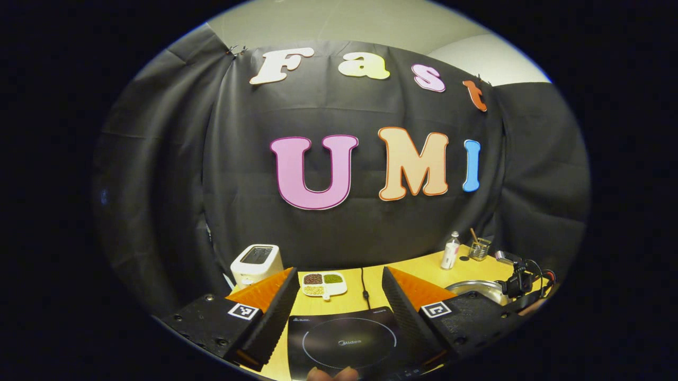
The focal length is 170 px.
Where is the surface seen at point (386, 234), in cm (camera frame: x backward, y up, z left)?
(-63.8, -19.1, -18.9)

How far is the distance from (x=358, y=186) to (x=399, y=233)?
0.282 meters

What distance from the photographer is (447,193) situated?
63.6 cm

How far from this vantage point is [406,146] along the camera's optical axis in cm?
57.0

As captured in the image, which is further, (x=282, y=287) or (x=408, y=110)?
(x=408, y=110)

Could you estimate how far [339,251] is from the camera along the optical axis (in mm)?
629

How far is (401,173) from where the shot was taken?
0.586 meters

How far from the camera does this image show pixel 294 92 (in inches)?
21.17

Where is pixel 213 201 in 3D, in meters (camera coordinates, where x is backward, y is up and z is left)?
(-0.553, -0.043, 0.514)

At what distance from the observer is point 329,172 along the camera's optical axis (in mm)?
585

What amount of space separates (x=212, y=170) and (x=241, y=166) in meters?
0.143

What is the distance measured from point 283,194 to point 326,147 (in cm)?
24.1

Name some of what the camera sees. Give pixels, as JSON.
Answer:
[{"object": "induction cooktop", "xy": [347, 341]}]

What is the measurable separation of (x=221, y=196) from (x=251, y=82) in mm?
577

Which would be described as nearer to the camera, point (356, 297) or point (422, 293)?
point (422, 293)

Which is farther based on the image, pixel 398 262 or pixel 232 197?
pixel 398 262

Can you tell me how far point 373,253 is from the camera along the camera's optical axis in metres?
0.647

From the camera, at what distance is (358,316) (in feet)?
1.027
